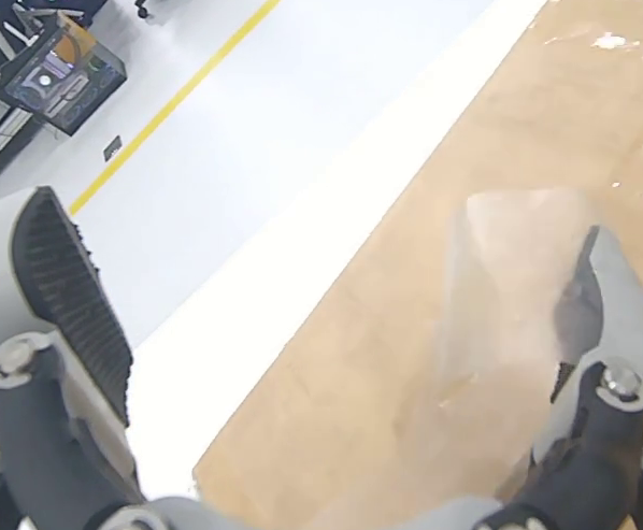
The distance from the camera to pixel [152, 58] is 107.3 in.
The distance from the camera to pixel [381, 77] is 62.6 in.
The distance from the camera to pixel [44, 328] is 3.3 in.
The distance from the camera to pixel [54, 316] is 3.4 in.
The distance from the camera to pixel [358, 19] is 70.8 in.
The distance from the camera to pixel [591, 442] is 3.1 in.
